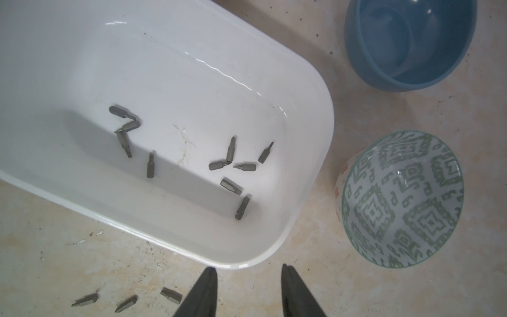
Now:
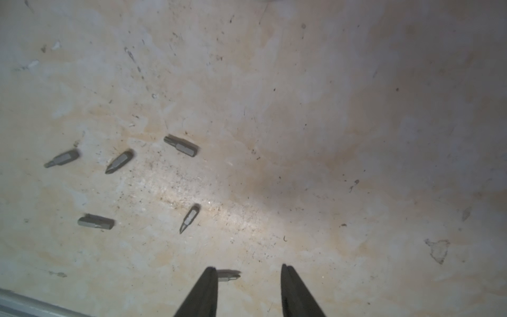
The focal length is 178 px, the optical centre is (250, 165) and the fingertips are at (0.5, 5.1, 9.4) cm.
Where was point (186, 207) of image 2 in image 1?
out of view
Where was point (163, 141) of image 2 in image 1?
[159, 292]
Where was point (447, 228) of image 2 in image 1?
out of view
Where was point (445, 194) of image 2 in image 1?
out of view
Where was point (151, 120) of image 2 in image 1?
[154, 278]
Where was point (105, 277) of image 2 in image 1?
out of view
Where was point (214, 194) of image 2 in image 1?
out of view
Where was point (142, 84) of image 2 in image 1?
[151, 257]
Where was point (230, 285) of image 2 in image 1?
out of view
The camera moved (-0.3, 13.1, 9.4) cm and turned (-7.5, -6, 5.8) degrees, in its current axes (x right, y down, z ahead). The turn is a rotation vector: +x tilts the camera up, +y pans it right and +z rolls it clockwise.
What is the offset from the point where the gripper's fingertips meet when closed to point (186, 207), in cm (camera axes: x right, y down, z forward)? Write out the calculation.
Match in image 1: out of view, so can't triangulate
Depth ≈ 14.6 cm
Right of the camera ≈ -5.3 cm
Down from the camera ≈ 3.2 cm
From the fingertips = (right, down, depth) - fingertips = (-5.3, 3.2, 14.6) - (0.5, 5.1, 9.4) = (-5.8, -1.9, 5.2) cm
Would the fingertips close on that exact spot? no
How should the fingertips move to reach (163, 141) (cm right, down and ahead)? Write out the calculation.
Match in image 1: (159, 292)
Lens distortion: small, but non-square pixels can throw off triangulation
Depth ≈ 13.4 cm
Right of the camera = (x - centre x) × depth / focal length = (163 - 250) × 13.4 / 178 = -6.5 cm
Down from the camera = (y - centre y) × depth / focal length = (141 - 165) × 13.4 / 178 = -1.8 cm
From the fingertips = (right, down, depth) - fingertips = (-6.5, -1.8, 13.4) - (0.5, 5.1, 9.4) = (-7.0, -6.9, 4.0) cm
Would the fingertips close on that exact spot? no
